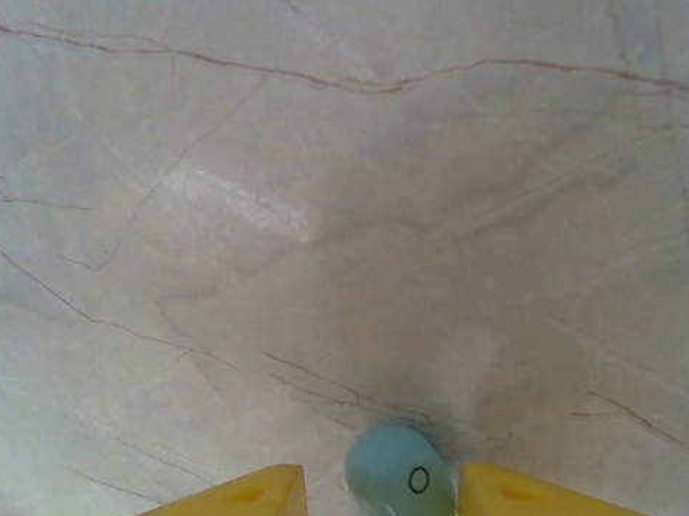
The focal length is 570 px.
Input: Let me check the distance from the spot at pixel (396, 319) to the spot at pixel (48, 509). Use centimetres. Return JSON.
Output: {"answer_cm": 11.7}
Input: Say the depth of the spot at pixel (127, 7). Use centimetres. Return JSON.
Output: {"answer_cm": 8.0}
Input: What's the depth of the spot at pixel (385, 509) in this frame? Use centimetres. Return JSON.
Output: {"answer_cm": 8.9}
Input: What margin of depth does the spot at pixel (342, 194) have over the spot at pixel (660, 22)? Use centimetres. Return JSON.
Output: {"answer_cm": 2.1}
Input: the spot at pixel (48, 509) further than 7 centimeters from cam
Return JSON.
Output: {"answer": true}
